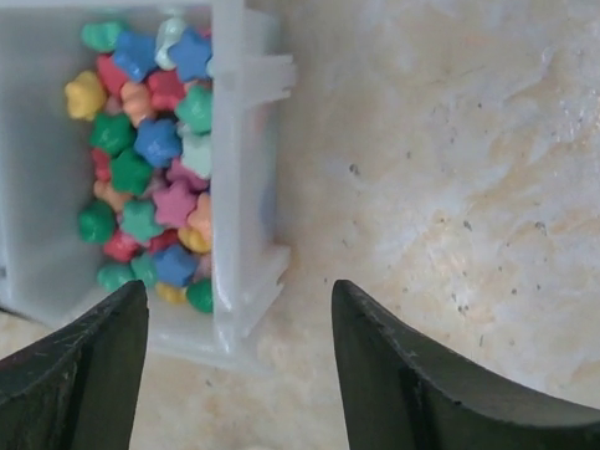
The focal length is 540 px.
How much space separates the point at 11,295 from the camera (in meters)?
0.239

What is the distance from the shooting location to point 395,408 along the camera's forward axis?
3.45 inches

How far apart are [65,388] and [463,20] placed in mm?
211

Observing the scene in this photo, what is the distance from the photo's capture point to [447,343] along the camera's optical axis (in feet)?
0.883

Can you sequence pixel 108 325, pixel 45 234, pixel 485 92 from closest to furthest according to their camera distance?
pixel 108 325, pixel 485 92, pixel 45 234

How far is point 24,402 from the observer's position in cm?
6.7

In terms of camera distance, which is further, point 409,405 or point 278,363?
point 278,363

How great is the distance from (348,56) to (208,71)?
0.209ft

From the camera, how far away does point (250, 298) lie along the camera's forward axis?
0.213 meters

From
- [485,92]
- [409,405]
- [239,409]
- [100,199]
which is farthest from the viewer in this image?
[239,409]

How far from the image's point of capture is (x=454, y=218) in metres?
0.251

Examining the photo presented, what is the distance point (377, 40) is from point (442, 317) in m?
0.133

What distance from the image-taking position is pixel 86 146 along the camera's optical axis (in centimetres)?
27.5

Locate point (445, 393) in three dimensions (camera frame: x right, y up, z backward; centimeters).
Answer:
(2.0, -2.3, -7.7)

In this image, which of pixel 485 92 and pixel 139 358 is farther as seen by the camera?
pixel 485 92

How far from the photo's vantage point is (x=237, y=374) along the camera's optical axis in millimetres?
311

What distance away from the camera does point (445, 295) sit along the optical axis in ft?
0.862

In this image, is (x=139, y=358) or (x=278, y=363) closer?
(x=139, y=358)

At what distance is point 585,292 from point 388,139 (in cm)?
10.9

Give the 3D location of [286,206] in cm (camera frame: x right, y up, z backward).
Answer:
(-0.7, 0.9, -27.3)

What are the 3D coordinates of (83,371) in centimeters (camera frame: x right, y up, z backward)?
(-3.6, -2.4, -8.7)

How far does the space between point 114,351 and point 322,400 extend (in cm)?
21.2
